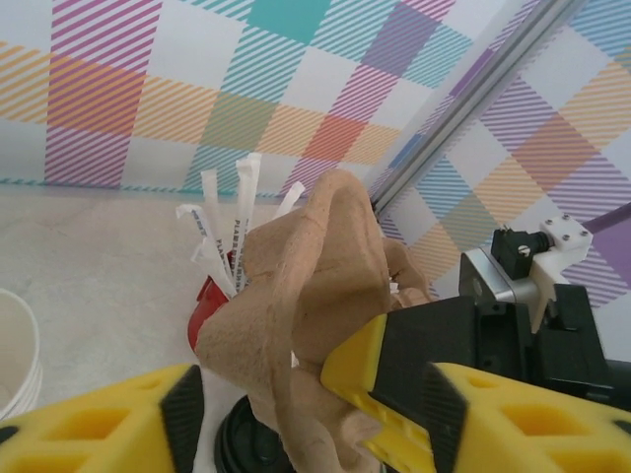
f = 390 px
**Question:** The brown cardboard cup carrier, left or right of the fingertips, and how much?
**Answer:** 0.6 cm to the left.

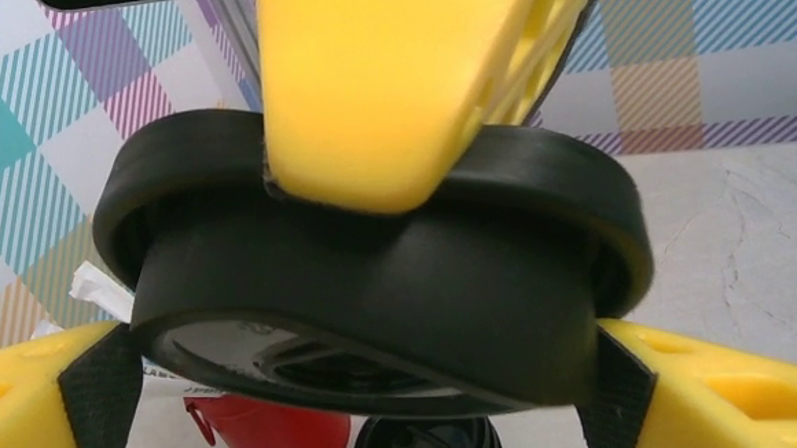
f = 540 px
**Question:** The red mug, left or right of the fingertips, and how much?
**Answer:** 5.1 cm to the left.

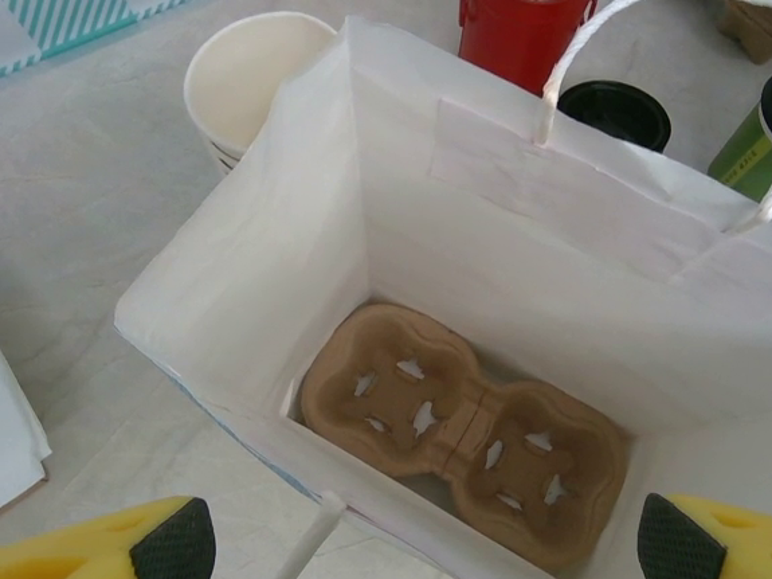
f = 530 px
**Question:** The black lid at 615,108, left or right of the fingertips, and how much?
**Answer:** 15.9 cm to the right.

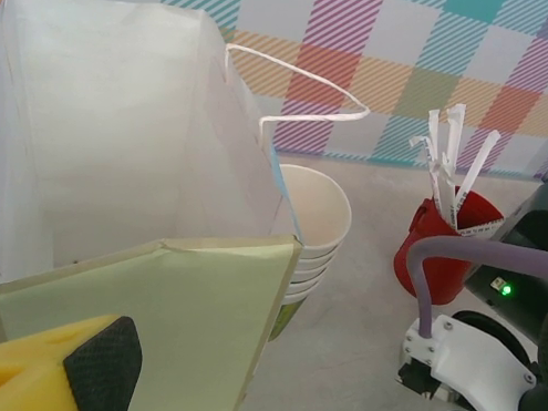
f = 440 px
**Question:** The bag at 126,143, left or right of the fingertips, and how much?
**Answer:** 16.8 cm to the left.

